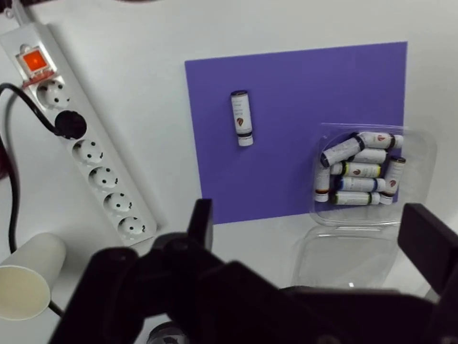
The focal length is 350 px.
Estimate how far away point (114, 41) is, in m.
0.466
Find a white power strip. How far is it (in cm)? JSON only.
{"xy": [51, 85], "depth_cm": 45.1}
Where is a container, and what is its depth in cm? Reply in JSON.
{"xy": [348, 249], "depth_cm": 61.9}
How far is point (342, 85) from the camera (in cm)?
52.0
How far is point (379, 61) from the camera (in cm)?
51.6
